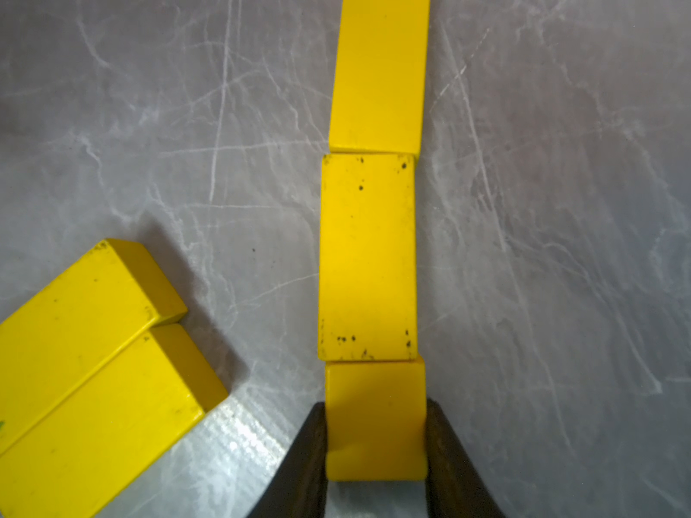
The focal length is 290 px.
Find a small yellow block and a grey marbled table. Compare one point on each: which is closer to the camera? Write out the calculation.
Small yellow block: at (376, 395), depth ≈ 8.8 cm
Grey marbled table: at (600, 224), depth ≈ 10.8 cm
Depths: 8.8 < 10.8
Closer: small yellow block
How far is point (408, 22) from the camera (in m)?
0.105
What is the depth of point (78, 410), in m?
0.087
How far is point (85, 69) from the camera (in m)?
0.115
